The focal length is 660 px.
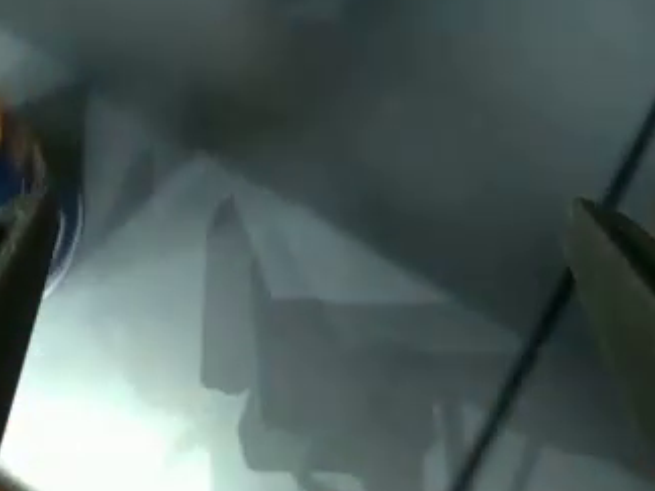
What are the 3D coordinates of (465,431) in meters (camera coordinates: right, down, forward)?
(0.046, 0.063, 0.229)

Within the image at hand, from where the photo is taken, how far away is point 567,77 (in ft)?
0.849

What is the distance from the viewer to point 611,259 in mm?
108

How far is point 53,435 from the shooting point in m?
0.215

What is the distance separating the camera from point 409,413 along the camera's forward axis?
22.8cm

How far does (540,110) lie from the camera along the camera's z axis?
0.256m

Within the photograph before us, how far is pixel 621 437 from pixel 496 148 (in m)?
0.109

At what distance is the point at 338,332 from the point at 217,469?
0.202ft

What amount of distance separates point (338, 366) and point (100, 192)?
10.7 centimetres

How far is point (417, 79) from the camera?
0.257m

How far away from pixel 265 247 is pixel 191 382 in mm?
54

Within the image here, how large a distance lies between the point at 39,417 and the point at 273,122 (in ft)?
0.440

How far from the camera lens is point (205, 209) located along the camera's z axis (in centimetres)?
23.9

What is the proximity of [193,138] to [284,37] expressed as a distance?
5.4 centimetres

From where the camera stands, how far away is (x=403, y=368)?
23.1cm

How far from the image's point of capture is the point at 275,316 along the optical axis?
232mm

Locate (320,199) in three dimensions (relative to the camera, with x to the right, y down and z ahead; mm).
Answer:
(-3, -17, 243)

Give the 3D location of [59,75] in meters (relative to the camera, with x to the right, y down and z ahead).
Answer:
(-0.105, -0.067, 0.249)
